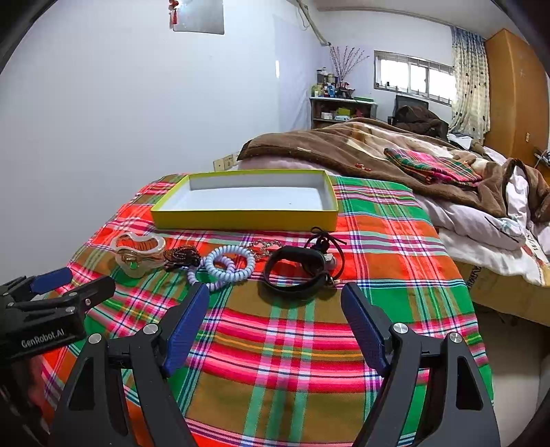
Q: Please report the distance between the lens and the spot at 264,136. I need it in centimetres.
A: Around 65.8 cm.
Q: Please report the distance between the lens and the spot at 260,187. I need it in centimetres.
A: Around 39.9 cm.
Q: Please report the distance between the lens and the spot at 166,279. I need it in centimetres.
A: Around 21.8 cm.
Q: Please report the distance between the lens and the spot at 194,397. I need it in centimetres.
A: Around 11.4 cm.
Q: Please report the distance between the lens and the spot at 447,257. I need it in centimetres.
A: Around 21.4 cm.
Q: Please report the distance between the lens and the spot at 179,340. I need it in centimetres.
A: Around 7.2 cm.
